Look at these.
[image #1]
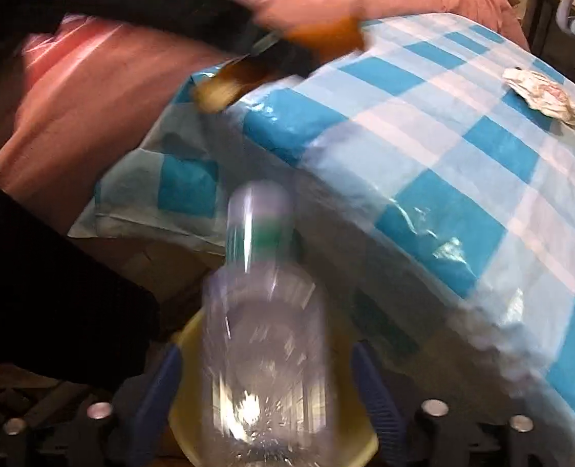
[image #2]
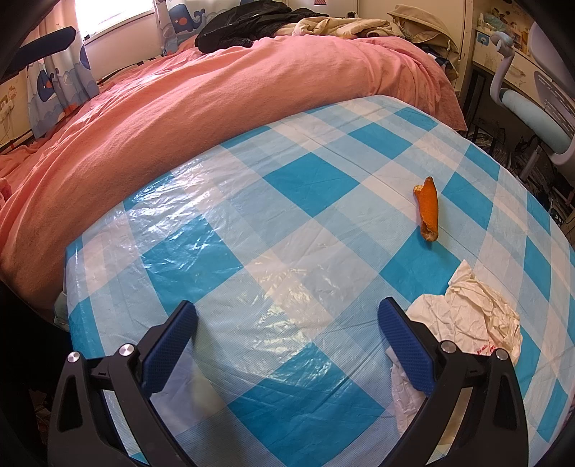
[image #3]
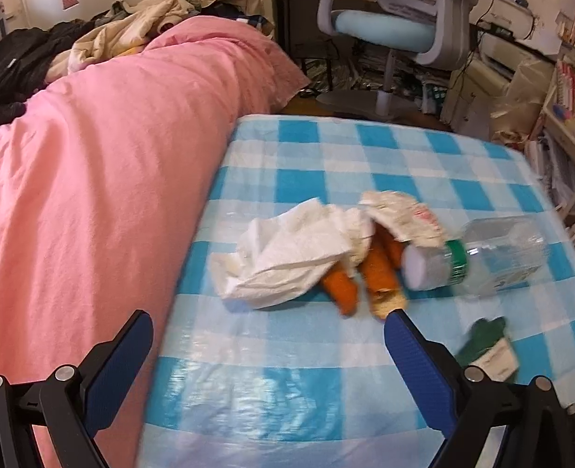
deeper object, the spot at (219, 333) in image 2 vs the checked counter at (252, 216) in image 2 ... The checked counter at (252, 216) in image 2.
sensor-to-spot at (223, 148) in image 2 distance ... 19.6 cm.
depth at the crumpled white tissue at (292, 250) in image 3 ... 22.6 cm.
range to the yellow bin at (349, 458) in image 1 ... 22.9 cm.
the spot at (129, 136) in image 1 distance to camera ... 24.2 cm.
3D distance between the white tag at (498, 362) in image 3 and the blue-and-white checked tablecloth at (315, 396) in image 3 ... 14.6 cm.
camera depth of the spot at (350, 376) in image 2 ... 9.1 cm.
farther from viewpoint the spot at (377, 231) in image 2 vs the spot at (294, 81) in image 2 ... The spot at (294, 81) in image 2.
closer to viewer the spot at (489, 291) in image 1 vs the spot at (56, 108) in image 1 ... The spot at (489, 291) in image 1.
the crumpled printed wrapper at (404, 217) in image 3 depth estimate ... 21.5 cm.
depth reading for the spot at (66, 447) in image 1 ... 5.1 cm.
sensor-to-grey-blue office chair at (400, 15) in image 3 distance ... 52.8 cm.
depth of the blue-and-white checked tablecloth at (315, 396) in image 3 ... 17.9 cm.
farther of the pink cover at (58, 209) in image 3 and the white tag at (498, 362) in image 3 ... The pink cover.
